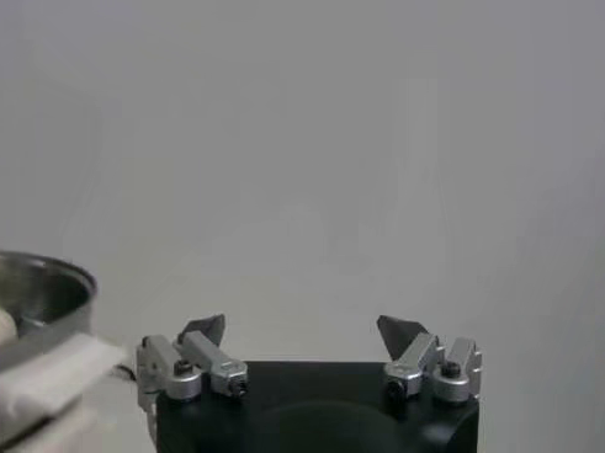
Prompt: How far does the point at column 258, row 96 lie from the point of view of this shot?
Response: Approx. 0.517 metres.

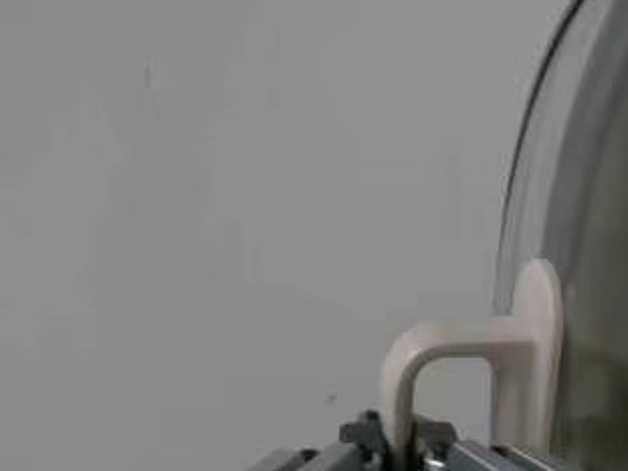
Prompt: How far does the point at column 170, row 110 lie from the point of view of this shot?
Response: Approx. 0.475 metres.

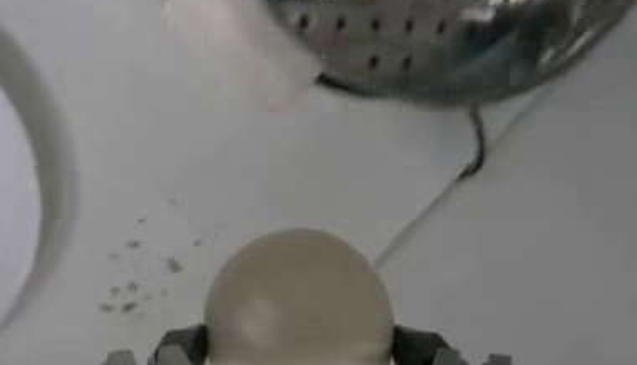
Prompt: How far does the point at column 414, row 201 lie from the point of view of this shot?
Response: Approx. 0.583 metres.

